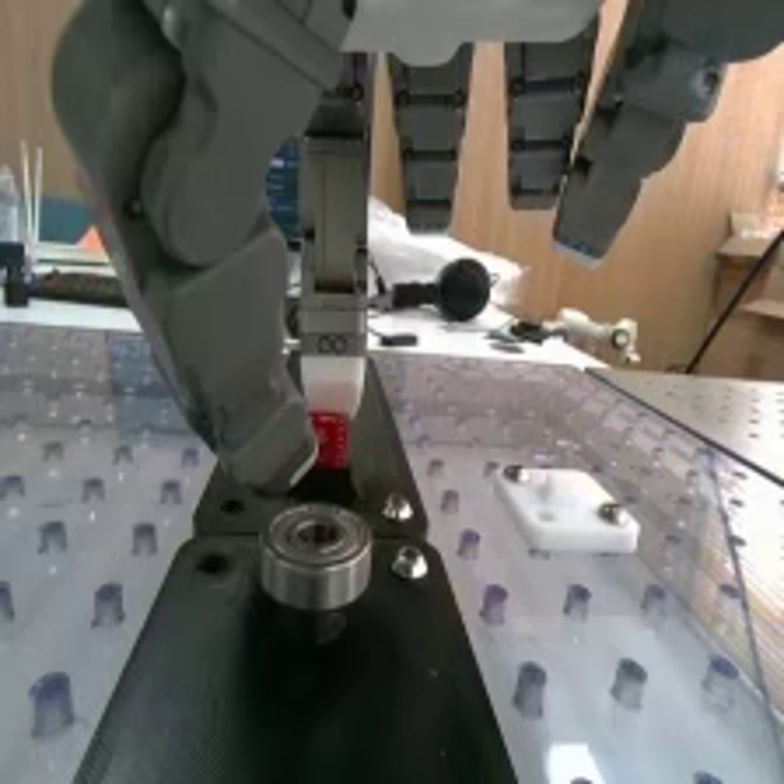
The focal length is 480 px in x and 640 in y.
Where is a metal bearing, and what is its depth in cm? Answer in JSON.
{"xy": [316, 558], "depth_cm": 9.4}
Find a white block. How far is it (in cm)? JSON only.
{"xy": [572, 512], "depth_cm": 16.2}
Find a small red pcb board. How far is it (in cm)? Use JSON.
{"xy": [334, 442], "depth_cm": 15.2}
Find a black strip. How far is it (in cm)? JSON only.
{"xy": [299, 701], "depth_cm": 8.7}
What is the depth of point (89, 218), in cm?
230.6
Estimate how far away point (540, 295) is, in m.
2.679
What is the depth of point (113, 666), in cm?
10.0
